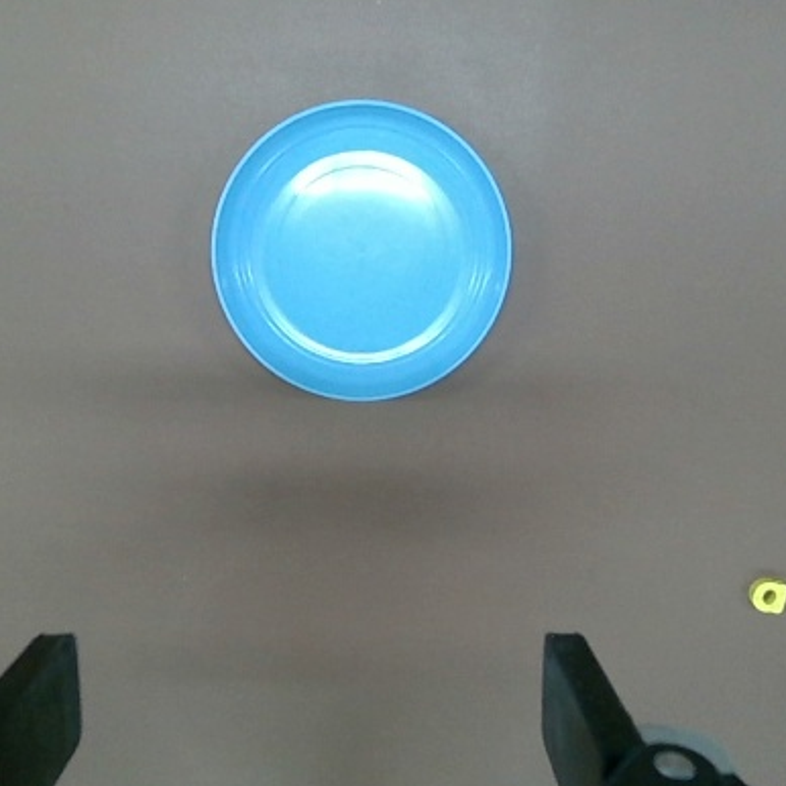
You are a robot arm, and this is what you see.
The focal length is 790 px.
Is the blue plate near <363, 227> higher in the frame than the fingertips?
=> yes
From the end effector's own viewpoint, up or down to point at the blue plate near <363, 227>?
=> up
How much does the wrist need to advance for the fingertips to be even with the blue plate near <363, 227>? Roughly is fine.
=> 381 mm
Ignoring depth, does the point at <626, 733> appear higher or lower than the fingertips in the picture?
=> lower
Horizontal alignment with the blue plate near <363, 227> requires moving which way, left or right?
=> right
